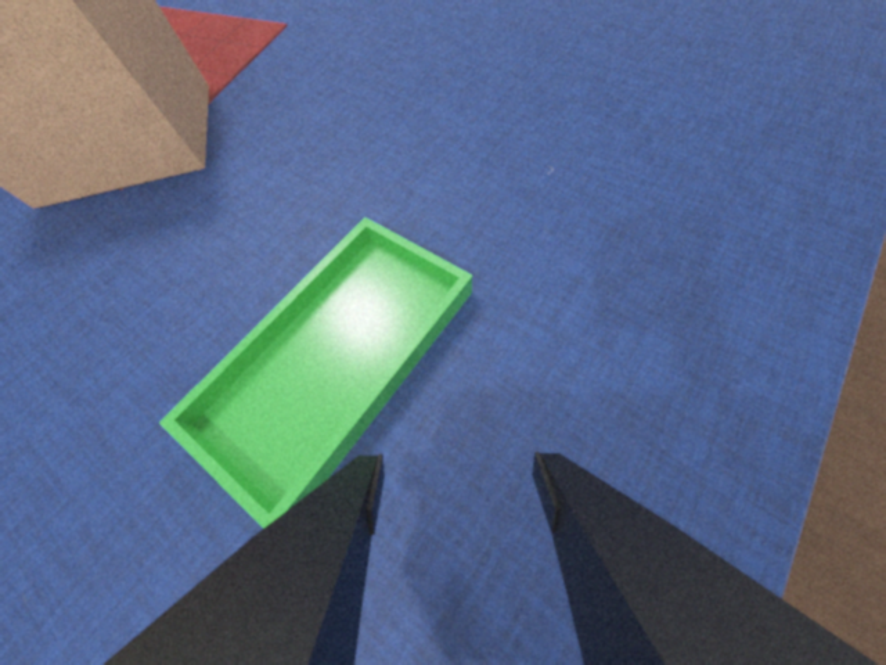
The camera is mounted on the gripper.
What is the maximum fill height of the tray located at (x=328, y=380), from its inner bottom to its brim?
1 centimetre
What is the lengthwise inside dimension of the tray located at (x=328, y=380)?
12 centimetres
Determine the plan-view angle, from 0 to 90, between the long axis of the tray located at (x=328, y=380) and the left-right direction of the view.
54°
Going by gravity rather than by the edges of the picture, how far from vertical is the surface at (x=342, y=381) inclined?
90°
